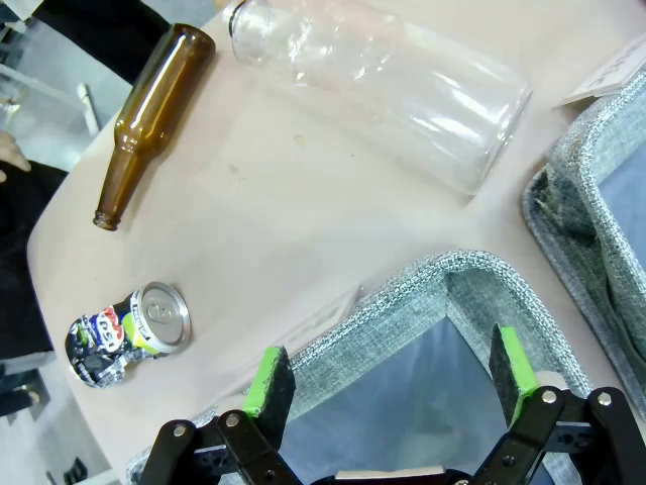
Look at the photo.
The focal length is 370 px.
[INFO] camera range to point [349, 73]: 26.7 centimeters
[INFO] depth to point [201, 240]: 29.1 centimeters
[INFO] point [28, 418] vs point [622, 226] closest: point [622, 226]
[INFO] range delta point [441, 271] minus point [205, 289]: -13.2 centimeters
